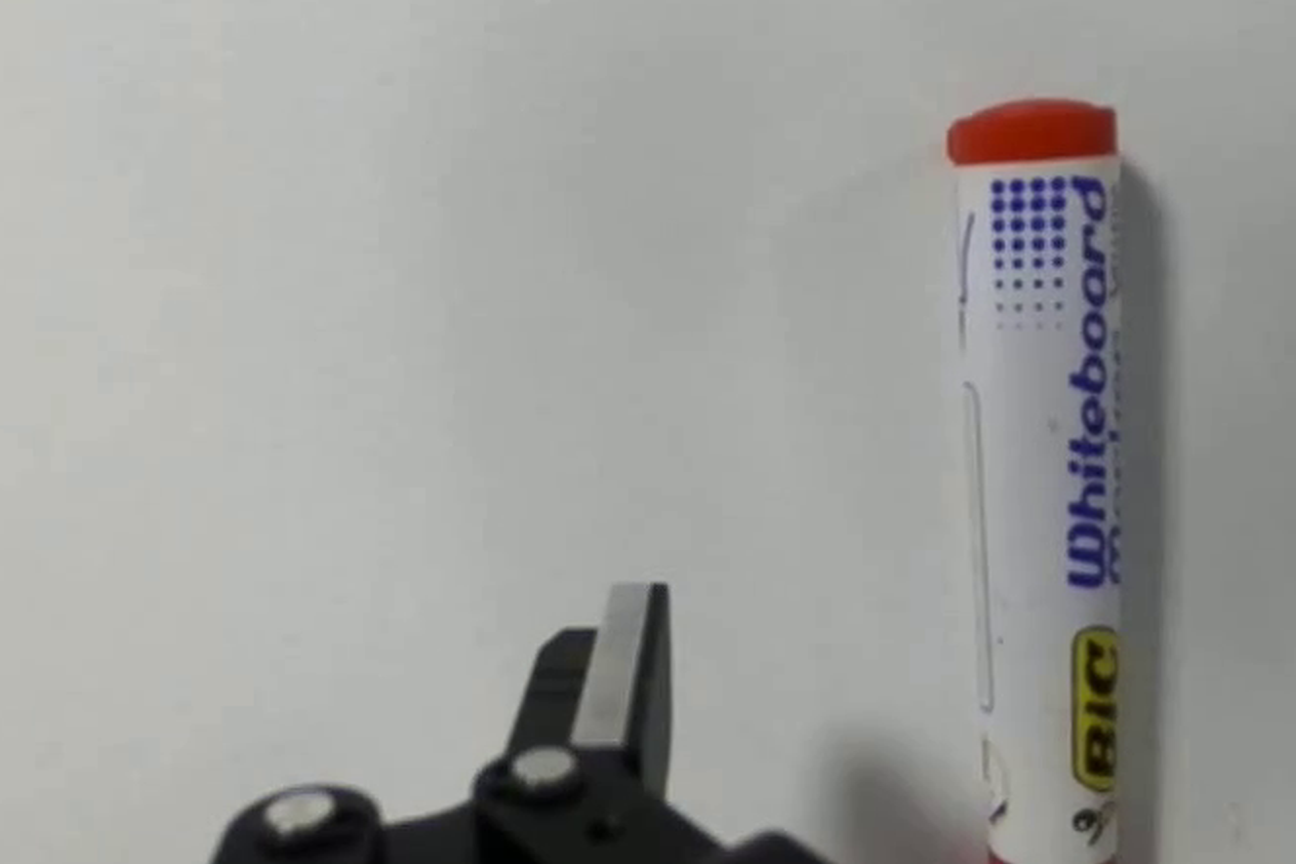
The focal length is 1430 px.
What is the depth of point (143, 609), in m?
0.208
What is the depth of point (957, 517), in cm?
19.7
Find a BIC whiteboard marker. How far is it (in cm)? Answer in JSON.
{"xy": [1049, 416], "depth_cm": 17.2}
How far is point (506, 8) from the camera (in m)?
0.186
